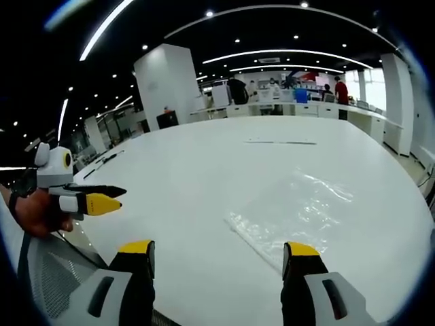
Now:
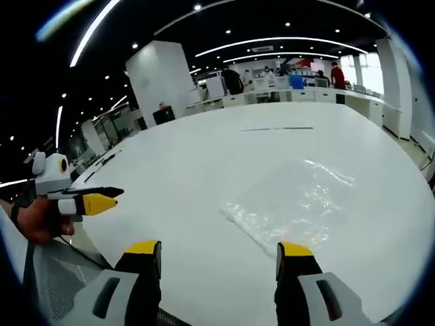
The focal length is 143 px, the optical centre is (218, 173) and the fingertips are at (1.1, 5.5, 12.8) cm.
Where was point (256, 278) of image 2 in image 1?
[257, 286]
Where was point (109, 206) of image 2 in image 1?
[112, 208]
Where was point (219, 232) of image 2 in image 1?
[222, 241]
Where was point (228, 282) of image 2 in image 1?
[229, 289]
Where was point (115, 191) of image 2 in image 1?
[118, 191]
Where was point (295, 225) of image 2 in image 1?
[295, 238]
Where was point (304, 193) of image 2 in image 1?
[305, 208]
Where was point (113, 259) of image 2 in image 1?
[109, 259]
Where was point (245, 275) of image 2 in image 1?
[247, 283]
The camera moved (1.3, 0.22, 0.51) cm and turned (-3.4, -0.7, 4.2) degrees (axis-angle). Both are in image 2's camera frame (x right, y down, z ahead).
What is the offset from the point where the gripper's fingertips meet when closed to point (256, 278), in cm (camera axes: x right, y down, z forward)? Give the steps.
Match in image 1: (257, 286)
Lens distortion: too large to triangulate
Estimated depth ≈ 13.3 cm
Right of the camera ≈ 4.6 cm
Down from the camera ≈ 12.6 cm
Offset = (right, down, depth) − fingertips = (4.6, 12.6, 13.3) − (1.1, 5.5, 12.8) = (3.5, 7.1, 0.5) cm
Between the fingers? no
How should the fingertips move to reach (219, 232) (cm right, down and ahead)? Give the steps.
Match in image 1: (222, 241)
Lens distortion: small
With the camera's turn undone = (222, 241) rotated by (3.4, 0.7, -4.2) degrees = (228, 230)
Parallax in x = 228 − 219 = 9 px, too small to triangulate
Estimated depth ≈ 20.6 cm
Right of the camera ≈ 0.2 cm
Down from the camera ≈ 9.1 cm
Offset = (right, down, depth) − fingertips = (0.2, 9.1, 20.6) − (1.1, 5.5, 12.8) = (-0.9, 3.6, 7.8) cm
Between the fingers? no
